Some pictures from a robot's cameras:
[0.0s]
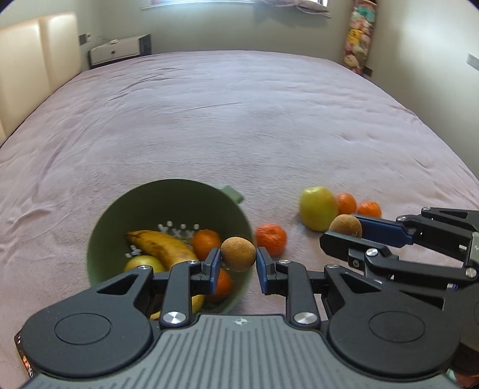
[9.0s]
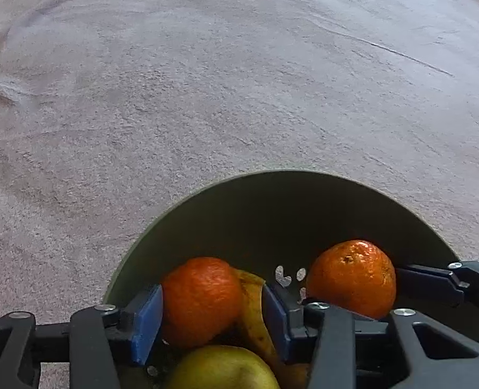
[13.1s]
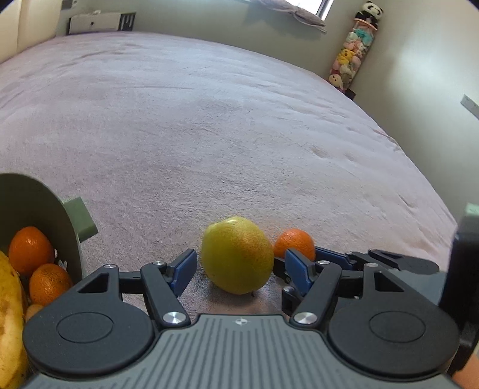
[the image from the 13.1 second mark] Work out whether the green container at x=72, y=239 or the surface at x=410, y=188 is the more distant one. the surface at x=410, y=188
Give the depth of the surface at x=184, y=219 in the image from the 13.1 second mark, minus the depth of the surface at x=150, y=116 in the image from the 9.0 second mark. -0.080 m
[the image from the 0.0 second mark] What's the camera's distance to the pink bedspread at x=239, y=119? 0.559 m
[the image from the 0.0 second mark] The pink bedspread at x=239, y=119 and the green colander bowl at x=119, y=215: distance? 0.408 m
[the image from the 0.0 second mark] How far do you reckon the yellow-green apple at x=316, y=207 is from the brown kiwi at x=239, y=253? 0.201 m
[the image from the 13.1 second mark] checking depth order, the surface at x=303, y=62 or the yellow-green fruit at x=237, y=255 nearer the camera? the yellow-green fruit at x=237, y=255
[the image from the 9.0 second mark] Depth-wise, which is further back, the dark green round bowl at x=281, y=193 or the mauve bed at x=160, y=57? the mauve bed
